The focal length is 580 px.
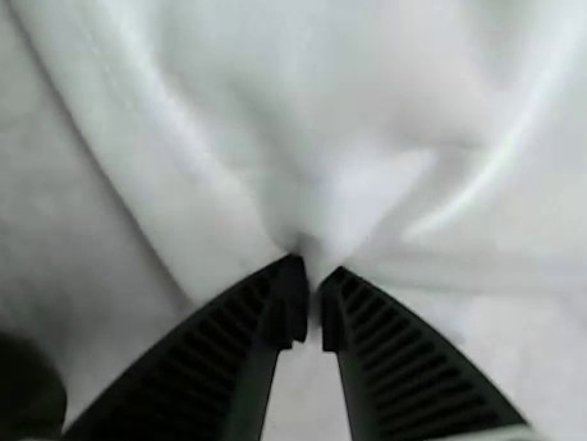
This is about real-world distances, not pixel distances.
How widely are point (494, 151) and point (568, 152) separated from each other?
0.015 meters

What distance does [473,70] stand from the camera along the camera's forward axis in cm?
10.7

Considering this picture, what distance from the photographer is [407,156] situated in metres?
0.115

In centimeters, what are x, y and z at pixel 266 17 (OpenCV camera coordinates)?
(-0.5, -3.5, 9.9)

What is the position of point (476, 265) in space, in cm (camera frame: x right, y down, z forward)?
(3.8, 0.9, 12.1)

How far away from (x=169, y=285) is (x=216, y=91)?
0.132 ft

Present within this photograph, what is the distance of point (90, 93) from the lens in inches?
4.06

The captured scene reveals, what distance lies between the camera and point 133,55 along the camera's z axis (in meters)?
0.104

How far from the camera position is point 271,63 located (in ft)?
0.334

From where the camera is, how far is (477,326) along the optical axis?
0.125 meters

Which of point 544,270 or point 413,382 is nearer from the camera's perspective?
point 413,382

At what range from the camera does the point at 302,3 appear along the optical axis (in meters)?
0.098

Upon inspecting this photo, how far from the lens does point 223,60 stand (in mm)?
103

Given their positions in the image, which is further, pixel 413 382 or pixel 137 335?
pixel 137 335

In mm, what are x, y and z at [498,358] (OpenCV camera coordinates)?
(45, 31, 129)

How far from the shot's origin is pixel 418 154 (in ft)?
0.376

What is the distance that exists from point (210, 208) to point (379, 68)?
0.140 feet

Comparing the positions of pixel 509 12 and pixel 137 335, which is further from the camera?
pixel 137 335

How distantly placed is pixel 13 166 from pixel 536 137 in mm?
102

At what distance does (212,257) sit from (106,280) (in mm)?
23

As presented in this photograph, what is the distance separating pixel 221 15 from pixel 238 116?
1.9 centimetres
